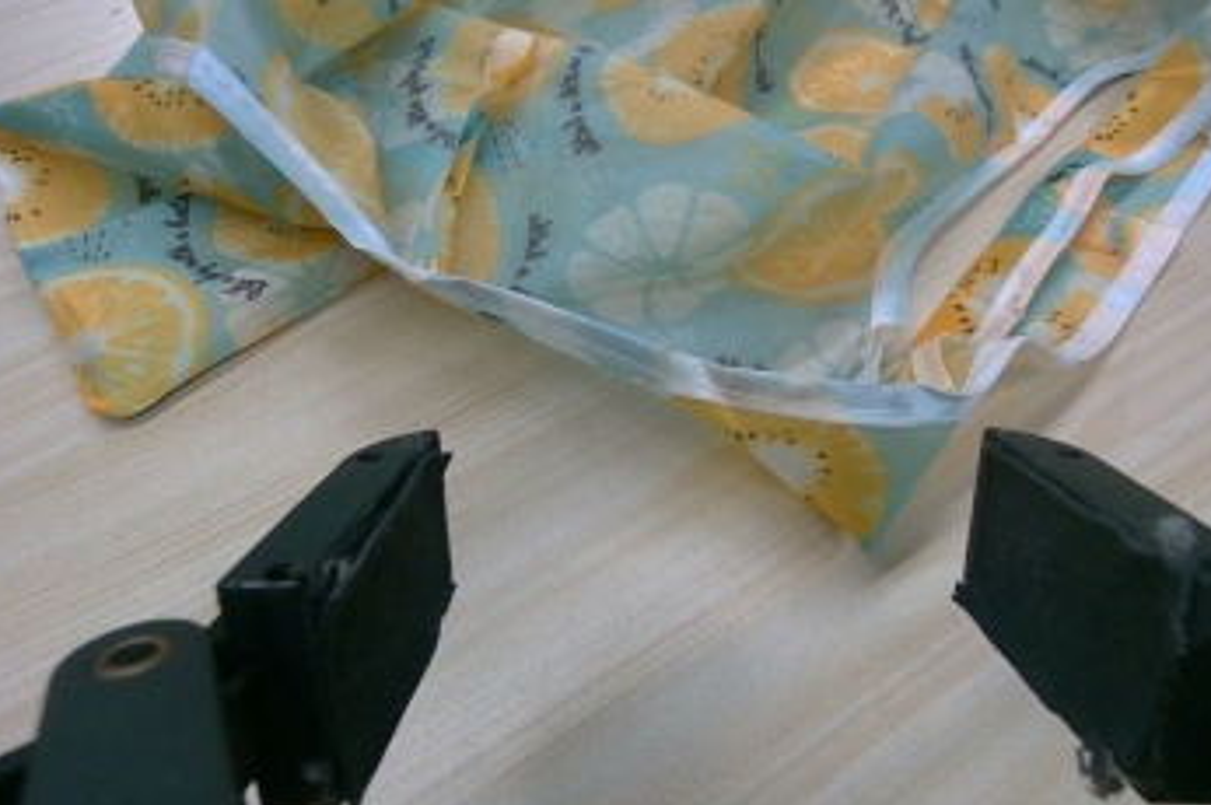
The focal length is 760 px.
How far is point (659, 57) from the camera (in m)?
0.21
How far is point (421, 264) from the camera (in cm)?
15.7
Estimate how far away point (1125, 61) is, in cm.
24.5
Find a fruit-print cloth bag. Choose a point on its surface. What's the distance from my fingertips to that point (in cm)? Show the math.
Where the fingertips would meet: at (716, 471), depth ~ 11.4 cm
Fruit-print cloth bag: at (663, 176), depth ~ 17.3 cm
Forward = object depth - fingertip depth = 17.3 - 11.4 = 5.9 cm
Right of the fingertips ~ -0.7 cm
Down from the fingertips ~ -6.3 cm
Total distance = sqrt(forward**2 + right**2 + down**2) = sqrt(5.9**2 + (-0.7)**2 + (-6.3)**2) = 8.7 cm
